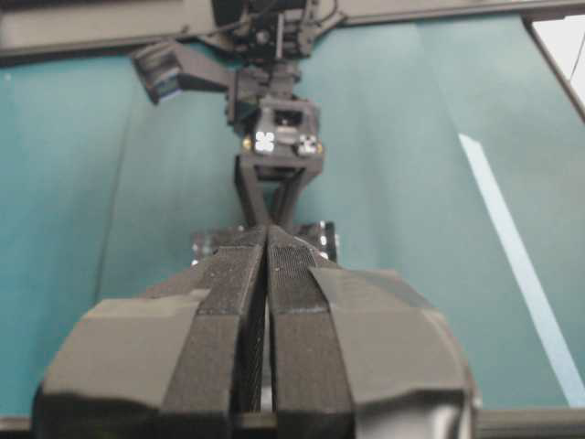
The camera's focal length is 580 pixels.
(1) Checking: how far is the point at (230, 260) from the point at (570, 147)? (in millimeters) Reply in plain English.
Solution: The straight-line distance between the point at (230, 260) and the point at (570, 147) is 458 mm.
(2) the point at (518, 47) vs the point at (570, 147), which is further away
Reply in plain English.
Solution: Depth comparison of the point at (518, 47) and the point at (570, 147): the farther is the point at (518, 47).
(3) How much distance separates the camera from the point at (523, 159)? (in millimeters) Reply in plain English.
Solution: The camera sees the point at (523, 159) at a depth of 483 mm.
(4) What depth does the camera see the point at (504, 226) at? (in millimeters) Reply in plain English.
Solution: Along the camera's viewing axis, the point at (504, 226) is 434 mm out.
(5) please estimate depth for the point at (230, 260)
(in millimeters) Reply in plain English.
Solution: Measured from the camera, the point at (230, 260) is 114 mm away.
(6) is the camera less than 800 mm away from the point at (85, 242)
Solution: yep
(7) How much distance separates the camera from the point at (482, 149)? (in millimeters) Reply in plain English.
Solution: In camera coordinates, the point at (482, 149) has a depth of 494 mm.
